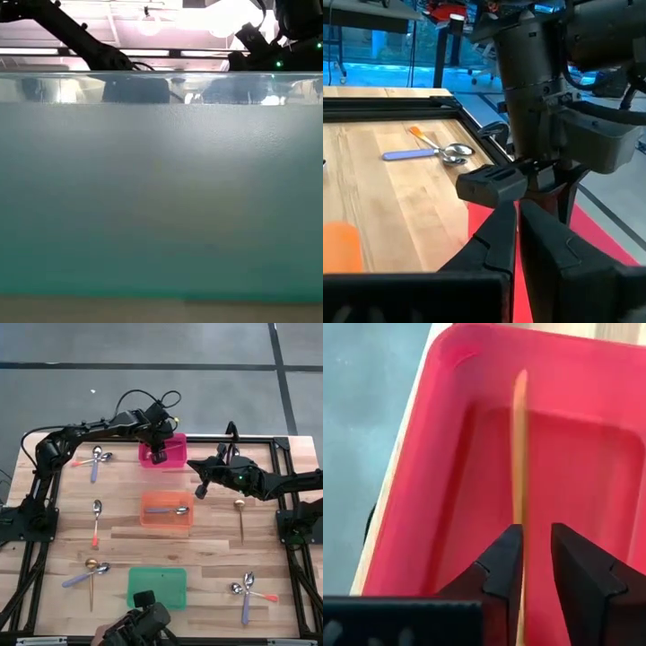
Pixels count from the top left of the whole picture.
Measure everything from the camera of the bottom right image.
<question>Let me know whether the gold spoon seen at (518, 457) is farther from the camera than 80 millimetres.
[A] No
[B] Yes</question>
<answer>[B]</answer>
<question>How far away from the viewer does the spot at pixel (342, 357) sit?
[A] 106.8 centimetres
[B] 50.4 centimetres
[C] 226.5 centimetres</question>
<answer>[A]</answer>
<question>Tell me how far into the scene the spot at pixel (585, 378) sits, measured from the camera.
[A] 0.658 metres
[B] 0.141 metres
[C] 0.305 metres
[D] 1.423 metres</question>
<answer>[B]</answer>
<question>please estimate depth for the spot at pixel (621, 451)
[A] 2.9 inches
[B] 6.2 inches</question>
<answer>[B]</answer>
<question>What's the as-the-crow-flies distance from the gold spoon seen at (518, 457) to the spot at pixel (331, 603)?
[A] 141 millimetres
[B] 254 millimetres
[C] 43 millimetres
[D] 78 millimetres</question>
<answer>[A]</answer>
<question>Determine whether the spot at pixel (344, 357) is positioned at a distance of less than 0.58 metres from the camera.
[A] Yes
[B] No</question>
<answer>[B]</answer>
